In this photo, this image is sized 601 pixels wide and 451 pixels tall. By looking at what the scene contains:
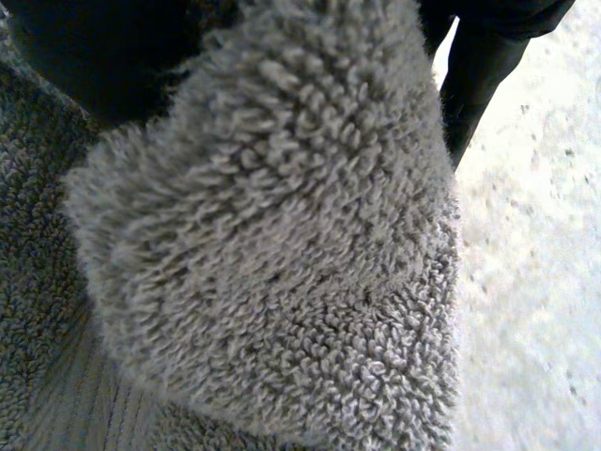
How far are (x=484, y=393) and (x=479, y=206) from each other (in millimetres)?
252

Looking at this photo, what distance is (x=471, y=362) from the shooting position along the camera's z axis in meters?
0.473

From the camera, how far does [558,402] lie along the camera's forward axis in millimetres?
476

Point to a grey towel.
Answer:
[281, 245]

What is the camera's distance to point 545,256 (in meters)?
0.530

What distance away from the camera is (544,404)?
472mm

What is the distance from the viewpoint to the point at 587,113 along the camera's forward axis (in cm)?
60.9

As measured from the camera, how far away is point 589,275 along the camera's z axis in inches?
20.83

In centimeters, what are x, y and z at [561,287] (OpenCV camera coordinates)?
(37.5, 9.2, 52.0)

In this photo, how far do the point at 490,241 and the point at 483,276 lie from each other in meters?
0.053

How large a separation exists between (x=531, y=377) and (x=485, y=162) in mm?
305

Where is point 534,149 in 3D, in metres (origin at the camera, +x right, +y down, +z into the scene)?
(0.373, -0.114, 0.577)

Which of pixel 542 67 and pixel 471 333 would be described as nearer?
pixel 471 333

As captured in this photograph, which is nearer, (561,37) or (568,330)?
(568,330)

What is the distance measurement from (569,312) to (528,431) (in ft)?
0.565

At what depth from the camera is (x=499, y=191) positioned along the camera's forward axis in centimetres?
54.7

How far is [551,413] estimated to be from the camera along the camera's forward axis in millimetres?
471
